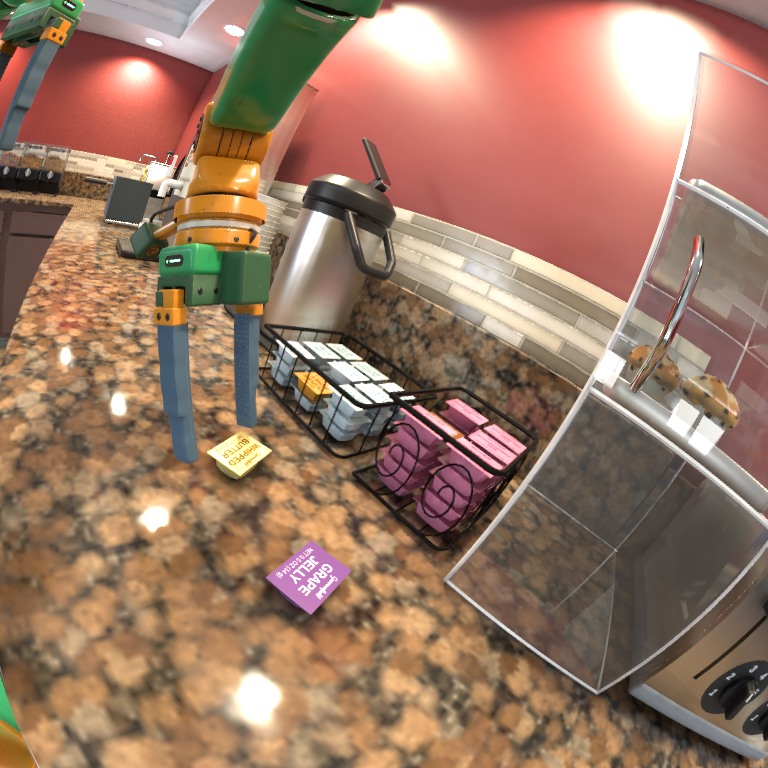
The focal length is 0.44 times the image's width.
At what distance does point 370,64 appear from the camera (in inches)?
26.46

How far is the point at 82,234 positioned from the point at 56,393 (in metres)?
0.920

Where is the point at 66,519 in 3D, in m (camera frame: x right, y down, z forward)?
(-0.209, 0.089, 0.142)

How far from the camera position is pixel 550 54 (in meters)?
0.398

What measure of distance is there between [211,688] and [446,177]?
0.756 meters

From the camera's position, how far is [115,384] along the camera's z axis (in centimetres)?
28.1

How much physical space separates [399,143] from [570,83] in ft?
1.306

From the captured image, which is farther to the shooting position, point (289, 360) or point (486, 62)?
point (486, 62)

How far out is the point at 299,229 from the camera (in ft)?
1.660

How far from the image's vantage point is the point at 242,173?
0.619 feet

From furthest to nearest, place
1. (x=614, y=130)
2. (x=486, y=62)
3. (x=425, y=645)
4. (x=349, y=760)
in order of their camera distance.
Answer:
(x=486, y=62)
(x=614, y=130)
(x=425, y=645)
(x=349, y=760)

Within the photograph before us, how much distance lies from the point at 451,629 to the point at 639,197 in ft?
2.008

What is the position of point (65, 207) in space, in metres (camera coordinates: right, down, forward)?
(-1.739, -0.964, 1.089)

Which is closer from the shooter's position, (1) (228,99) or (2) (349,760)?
(2) (349,760)

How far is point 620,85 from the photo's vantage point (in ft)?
1.103

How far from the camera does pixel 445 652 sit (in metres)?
0.186

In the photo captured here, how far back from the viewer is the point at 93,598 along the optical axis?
0.114 m

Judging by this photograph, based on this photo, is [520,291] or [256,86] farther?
[520,291]

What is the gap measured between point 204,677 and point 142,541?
9.8 centimetres

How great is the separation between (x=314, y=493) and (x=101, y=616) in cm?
20.8

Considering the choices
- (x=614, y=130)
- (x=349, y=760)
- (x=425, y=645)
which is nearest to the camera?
(x=349, y=760)

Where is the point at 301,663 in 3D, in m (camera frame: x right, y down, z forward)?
(-0.048, 0.163, 0.147)

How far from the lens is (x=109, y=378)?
0.283 meters
